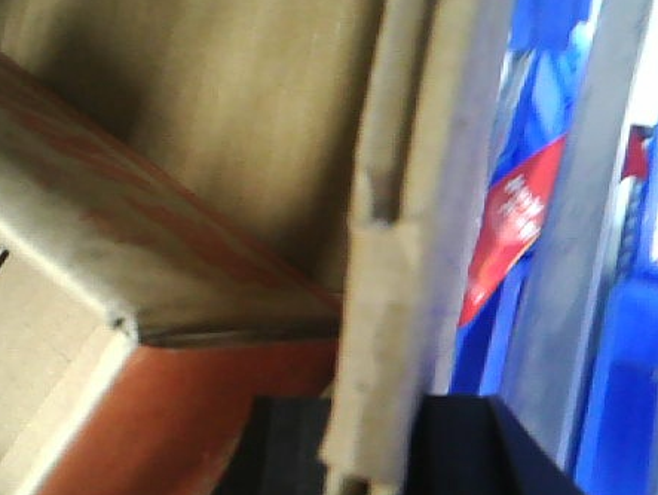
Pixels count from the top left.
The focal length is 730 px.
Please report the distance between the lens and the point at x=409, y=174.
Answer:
Roughly 8.4 cm from the viewpoint.
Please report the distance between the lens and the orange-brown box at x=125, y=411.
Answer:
Roughly 13.4 cm from the viewpoint.
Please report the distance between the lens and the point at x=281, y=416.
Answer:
Roughly 9.4 cm from the viewpoint.
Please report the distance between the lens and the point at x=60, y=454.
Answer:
Roughly 13.2 cm from the viewpoint.
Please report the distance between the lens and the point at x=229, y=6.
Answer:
Roughly 27.9 cm from the viewpoint.
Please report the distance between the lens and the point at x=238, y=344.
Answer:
Roughly 15.4 cm from the viewpoint.
